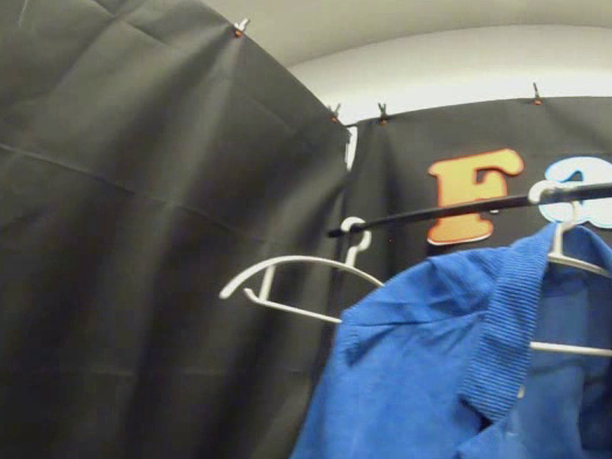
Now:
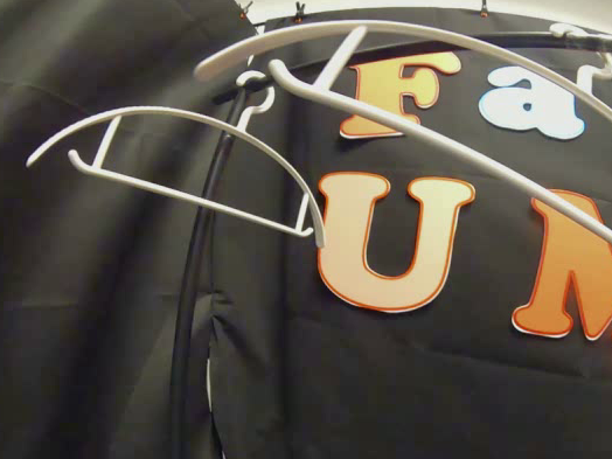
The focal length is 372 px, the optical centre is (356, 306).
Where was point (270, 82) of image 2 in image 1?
[367, 228]
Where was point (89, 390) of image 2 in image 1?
[228, 438]
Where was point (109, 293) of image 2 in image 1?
[251, 367]
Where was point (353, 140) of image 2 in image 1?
[439, 246]
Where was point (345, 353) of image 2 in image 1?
hidden
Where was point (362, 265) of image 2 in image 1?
hidden
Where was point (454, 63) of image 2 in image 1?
[517, 164]
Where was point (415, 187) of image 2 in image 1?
hidden
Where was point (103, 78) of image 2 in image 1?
[234, 196]
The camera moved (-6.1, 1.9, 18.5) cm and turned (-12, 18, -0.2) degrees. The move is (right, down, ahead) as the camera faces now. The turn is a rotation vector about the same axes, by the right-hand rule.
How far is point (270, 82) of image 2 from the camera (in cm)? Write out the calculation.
In image 1: (367, 228)
Lens distortion: too large to triangulate
Depth by eye ≈ 32.5 cm
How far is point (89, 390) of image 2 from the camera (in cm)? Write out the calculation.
In image 1: (228, 438)
Lens distortion: too large to triangulate
Depth by eye ≈ 52.5 cm
